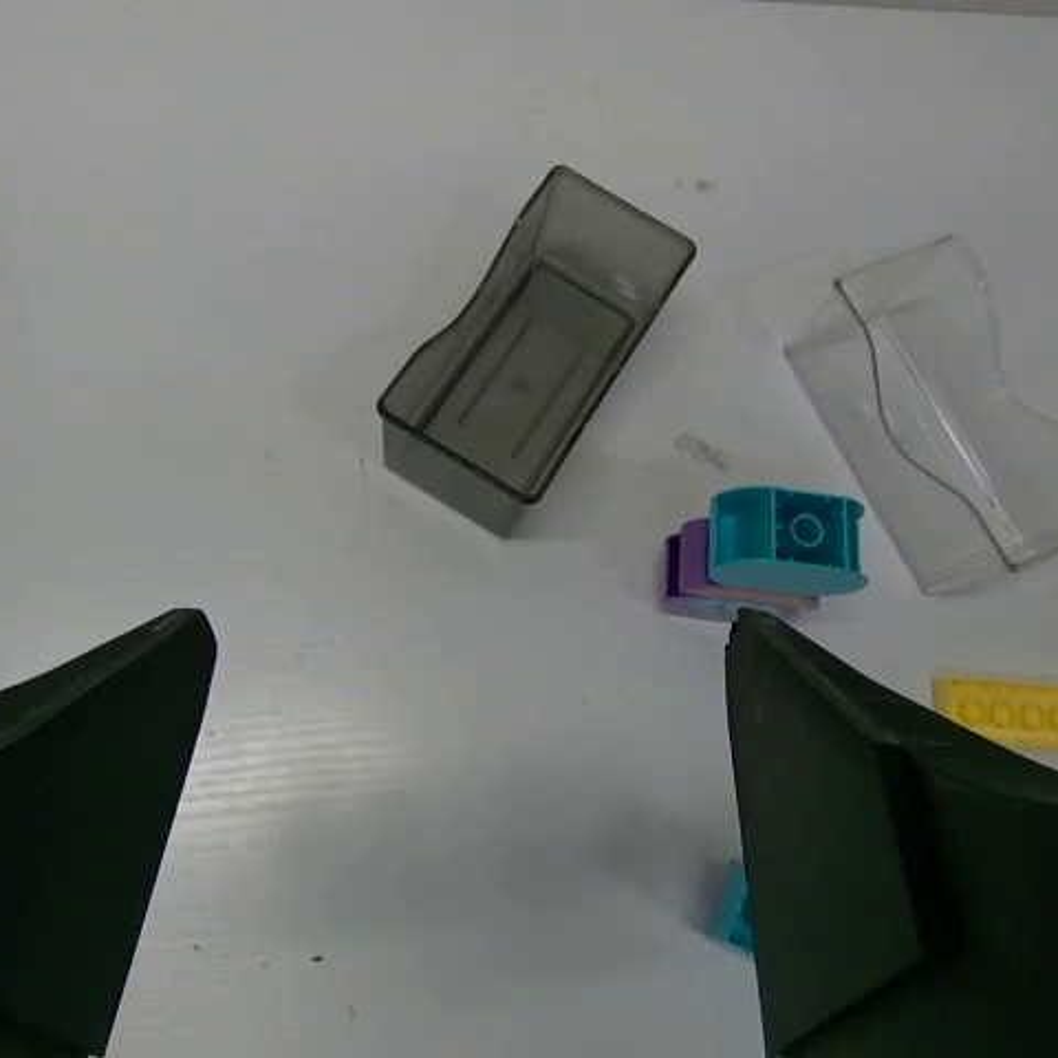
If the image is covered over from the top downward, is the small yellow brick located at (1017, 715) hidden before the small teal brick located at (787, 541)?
no

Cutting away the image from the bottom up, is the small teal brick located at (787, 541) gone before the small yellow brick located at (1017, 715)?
no

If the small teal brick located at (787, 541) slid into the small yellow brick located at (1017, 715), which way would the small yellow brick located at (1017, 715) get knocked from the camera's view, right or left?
right

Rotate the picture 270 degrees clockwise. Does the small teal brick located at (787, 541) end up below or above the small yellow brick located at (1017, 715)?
below

